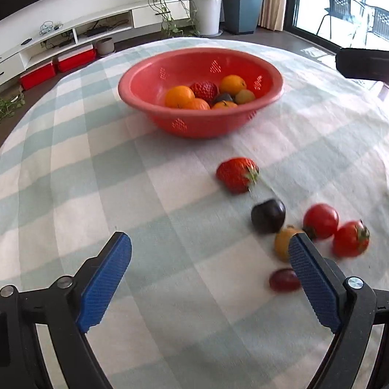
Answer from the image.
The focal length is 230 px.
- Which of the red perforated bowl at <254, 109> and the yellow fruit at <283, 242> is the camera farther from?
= red perforated bowl
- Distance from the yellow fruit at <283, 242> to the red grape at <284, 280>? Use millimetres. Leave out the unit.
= 29
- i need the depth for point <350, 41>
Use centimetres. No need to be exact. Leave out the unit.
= 158
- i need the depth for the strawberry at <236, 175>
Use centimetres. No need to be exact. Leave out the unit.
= 19
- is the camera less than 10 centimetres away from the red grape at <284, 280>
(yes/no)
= no
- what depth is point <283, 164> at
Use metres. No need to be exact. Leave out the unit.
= 0.22
